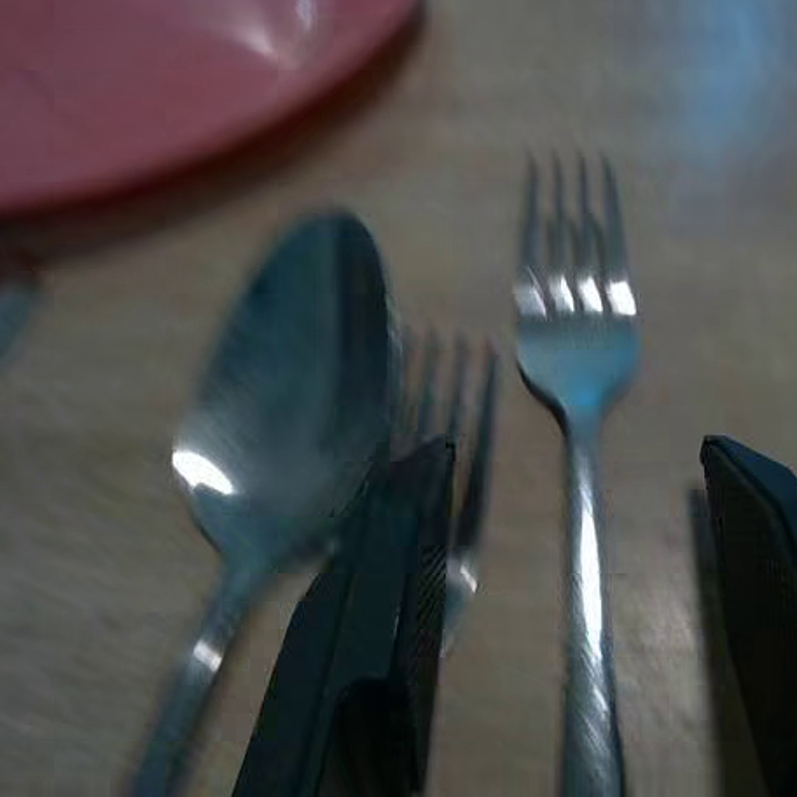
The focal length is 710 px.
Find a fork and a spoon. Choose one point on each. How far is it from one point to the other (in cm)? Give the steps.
Fork: at (575, 334), depth ≈ 12.9 cm
Spoon: at (284, 395), depth ≈ 11.6 cm
Difference across the image ≈ 5.0 cm
Depth difference = 12.9 - 11.6 = 1.3 cm
Straight-line distance = sqrt(difference across the image^2 + depth difference^2) = sqrt(5.0^2 + 1.3^2) = 5.2 cm
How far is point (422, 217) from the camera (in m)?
0.151
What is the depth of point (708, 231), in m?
0.144
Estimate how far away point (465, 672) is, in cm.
9.8
